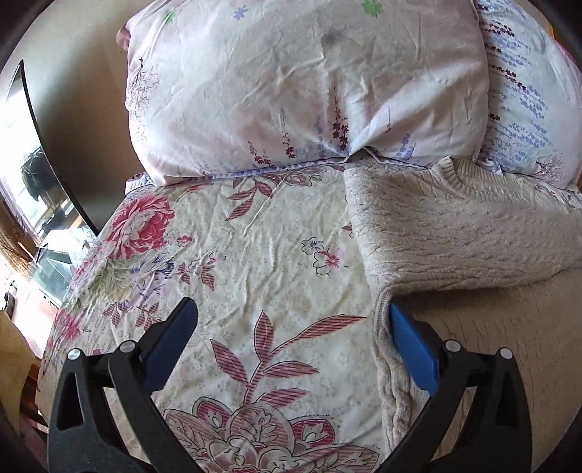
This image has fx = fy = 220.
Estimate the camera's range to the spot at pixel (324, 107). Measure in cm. approximately 20.5 cm
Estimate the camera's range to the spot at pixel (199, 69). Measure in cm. approximately 17.7 cm
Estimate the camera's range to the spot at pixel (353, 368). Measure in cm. approximately 12.0 cm
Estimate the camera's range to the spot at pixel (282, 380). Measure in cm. approximately 12.2 cm
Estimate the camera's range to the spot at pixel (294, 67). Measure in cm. approximately 17.2 cm
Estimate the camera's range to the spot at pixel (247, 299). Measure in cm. approximately 16.7 cm
